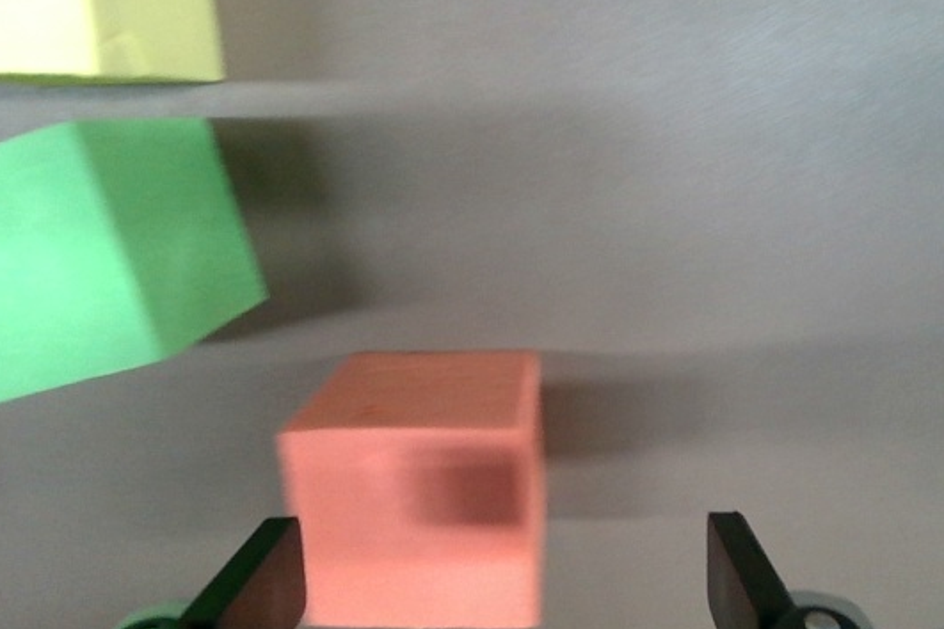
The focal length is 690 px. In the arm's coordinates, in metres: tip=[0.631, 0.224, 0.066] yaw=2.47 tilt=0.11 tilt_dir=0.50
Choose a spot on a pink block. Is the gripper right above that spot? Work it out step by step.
Pink block: at (411, 457)
Spot straight below the gripper: (509, 504)
Offset right in the image: about -0.024 m
Offset up in the image: about 0.013 m
Image right, in the arm's axes = (cos(yaw), sin(yaw)) = (cos(2.47), sin(2.47)) = (-0.783, 0.622)
Image up, in the arm's axes = (-sin(yaw), cos(yaw)) = (-0.622, -0.783)
Move = offset right * image right + offset up * image up = -0.024 * (-0.783, 0.622) + 0.013 * (-0.622, -0.783) = (0.011, -0.025) m
Target = tip + move = (0.631, 0.224) + (0.011, -0.025) = (0.642, 0.199) m
Length of the move = sqrt(0.011^2 + (-0.025)^2) = 0.027 m
Lined up (within 0.02 m)? 0.027 >= 0.02, so no
